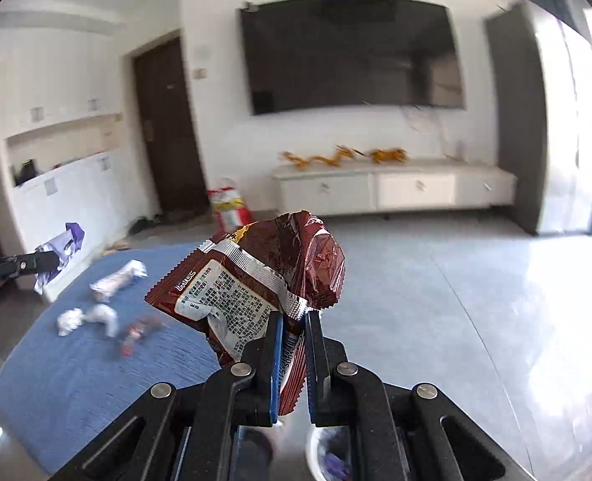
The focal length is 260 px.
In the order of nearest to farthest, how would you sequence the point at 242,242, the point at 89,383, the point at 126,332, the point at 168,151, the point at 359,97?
1. the point at 242,242
2. the point at 89,383
3. the point at 126,332
4. the point at 359,97
5. the point at 168,151

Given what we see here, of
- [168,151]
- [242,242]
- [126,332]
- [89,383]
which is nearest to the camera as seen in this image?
[242,242]

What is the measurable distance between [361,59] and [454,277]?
4.833 feet

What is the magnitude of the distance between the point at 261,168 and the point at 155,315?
161.2cm

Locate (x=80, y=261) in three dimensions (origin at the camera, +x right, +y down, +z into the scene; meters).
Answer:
(-1.887, 0.157, 1.676)

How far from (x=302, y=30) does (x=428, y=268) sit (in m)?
1.695

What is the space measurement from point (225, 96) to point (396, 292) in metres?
1.702

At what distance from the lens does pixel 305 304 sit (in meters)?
0.105

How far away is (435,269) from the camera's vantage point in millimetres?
1165

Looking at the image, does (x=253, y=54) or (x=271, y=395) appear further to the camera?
(x=253, y=54)

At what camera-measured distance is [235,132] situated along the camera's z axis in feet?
5.765

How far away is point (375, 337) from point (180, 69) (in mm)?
2880

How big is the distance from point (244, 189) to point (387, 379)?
165.3cm

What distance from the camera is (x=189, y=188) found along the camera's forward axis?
264.2 cm

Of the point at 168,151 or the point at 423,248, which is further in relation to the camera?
the point at 168,151

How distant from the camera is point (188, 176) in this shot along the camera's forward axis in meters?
2.583

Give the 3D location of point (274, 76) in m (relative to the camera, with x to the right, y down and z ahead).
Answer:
(-0.142, -1.118, 1.498)

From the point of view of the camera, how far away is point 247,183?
1920 millimetres

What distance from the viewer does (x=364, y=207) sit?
1631 mm

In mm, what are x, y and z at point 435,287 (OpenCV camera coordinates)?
(636, 209, 1039)

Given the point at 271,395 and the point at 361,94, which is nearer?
the point at 271,395

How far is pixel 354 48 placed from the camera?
1362 mm

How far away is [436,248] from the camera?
133.5cm
